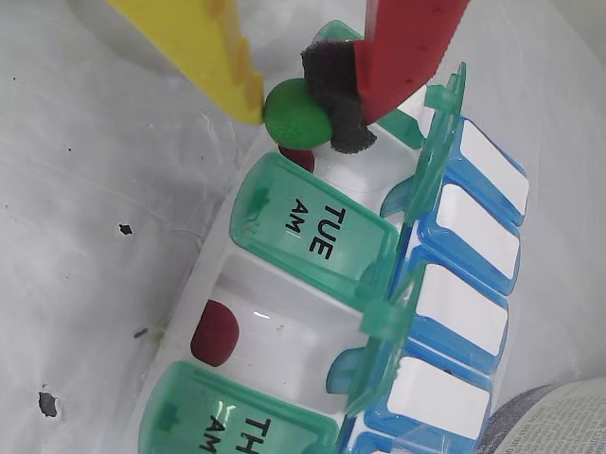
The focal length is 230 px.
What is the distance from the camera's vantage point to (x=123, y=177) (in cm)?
11.9

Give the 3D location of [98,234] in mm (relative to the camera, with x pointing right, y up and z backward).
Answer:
(-97, -4, -115)

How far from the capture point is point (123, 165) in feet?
0.393

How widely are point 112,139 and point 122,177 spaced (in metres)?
0.020

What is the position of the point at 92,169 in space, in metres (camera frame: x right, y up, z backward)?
(-0.102, 0.029, -0.116)

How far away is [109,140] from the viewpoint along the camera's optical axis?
0.119m

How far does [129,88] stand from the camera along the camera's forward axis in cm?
12.3

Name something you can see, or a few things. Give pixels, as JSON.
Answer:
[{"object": "dark red ball", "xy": [299, 159]}, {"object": "box", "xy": [284, 306]}, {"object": "TUE lid", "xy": [317, 233]}, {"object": "bright green medicine ball", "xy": [292, 122]}]

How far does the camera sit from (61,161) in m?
0.112

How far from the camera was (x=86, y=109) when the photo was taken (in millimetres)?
117

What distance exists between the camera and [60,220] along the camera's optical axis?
0.361 feet

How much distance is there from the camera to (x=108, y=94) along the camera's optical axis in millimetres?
120
